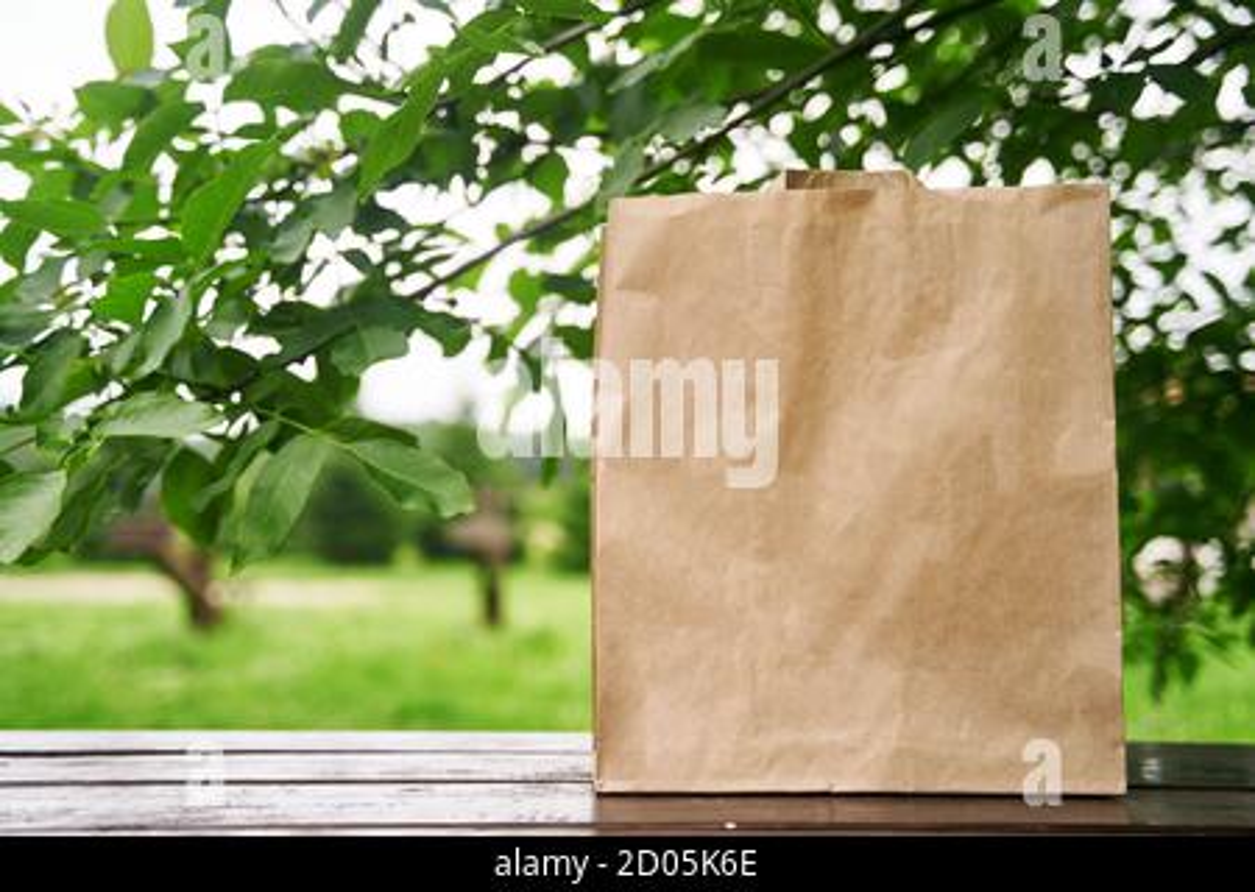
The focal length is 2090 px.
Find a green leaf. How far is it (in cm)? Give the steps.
Pixel: (414, 475)
Endpoints: (347, 441), (472, 505)
Span in pixels = sqrt((472 - 347)^2 + (505 - 441)^2) = 140 px
Real span ≈ 7.7 cm
Depth = focal length * real span / span in pixels = 2090 * 7.7 / 140 = 115.0 cm
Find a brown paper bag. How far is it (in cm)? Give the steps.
Pixel: (857, 491)
Endpoints: (857, 174), (857, 787)
Span in pixels = 787 - 174 = 613 px
Real span ≈ 32.7 cm
Depth = focal length * real span / span in pixels = 2090 * 32.7 / 613 = 111.5 cm
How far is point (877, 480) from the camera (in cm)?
111.1
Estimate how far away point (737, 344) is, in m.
1.115
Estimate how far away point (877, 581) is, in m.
1.108
